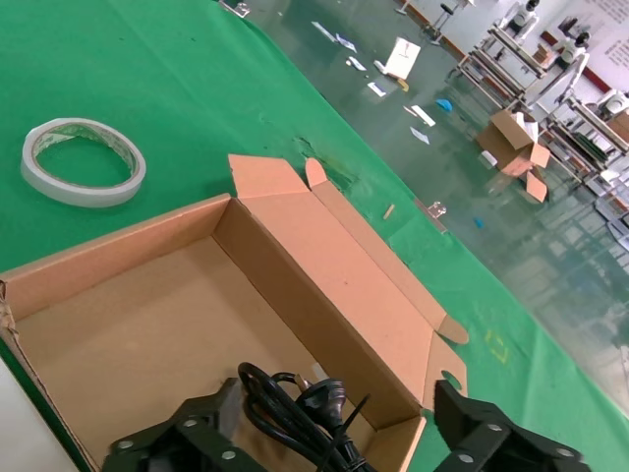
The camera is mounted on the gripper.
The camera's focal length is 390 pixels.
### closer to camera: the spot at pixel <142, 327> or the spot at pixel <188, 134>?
The spot at pixel <142, 327>.

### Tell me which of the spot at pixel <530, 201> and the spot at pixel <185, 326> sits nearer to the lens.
Looks like the spot at pixel <185, 326>.

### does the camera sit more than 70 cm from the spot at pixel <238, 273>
nope

